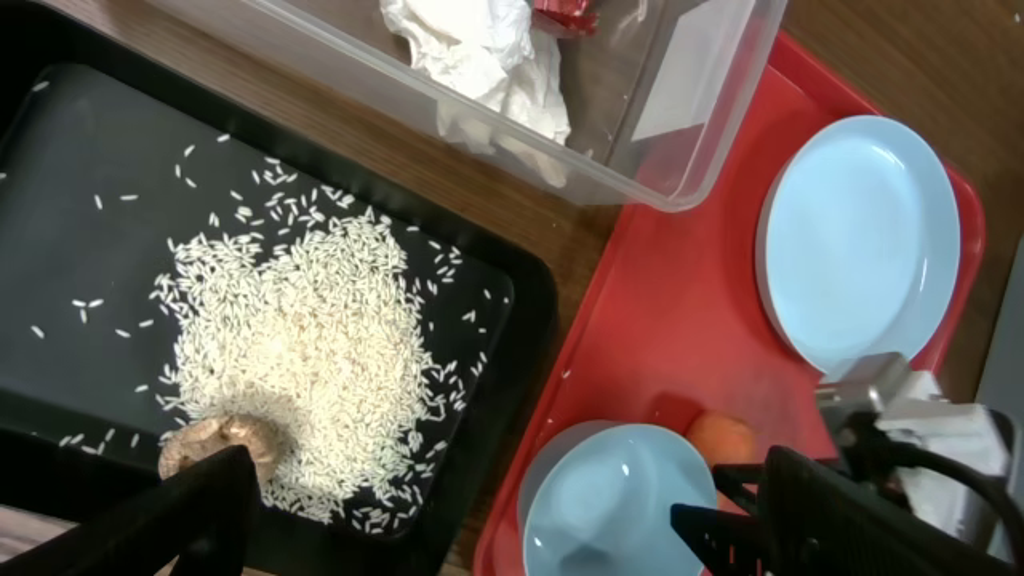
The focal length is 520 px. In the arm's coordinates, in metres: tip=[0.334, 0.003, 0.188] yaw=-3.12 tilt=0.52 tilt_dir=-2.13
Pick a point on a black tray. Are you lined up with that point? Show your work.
Black tray: pixel (66, 176)
Where the gripper would land: (401, 340)
Offset right in the image ≈ -0.151 m
Offset up in the image ≈ 0.078 m
Image right, in the arm's axes = (cos(yaw), sin(yaw)) = (cos(-3.12), sin(-3.12)) = (-1.000, -0.022)
Image up, in the arm's axes = (-sin(yaw), cos(yaw)) = (0.022, -1.000)
Move = offset right × image right + offset up × image up = -0.151 × (-1.000, -0.022) + 0.078 × (0.022, -1.000) = (0.153, -0.075) m
Target = tip + move = (0.334, 0.003) + (0.153, -0.075) = (0.487, -0.072) m
Distance to move = √(0.153² + (-0.075)²) = 0.170 m
Lined up (within 0.02 m)? 0.170 ≥ 0.02, so no
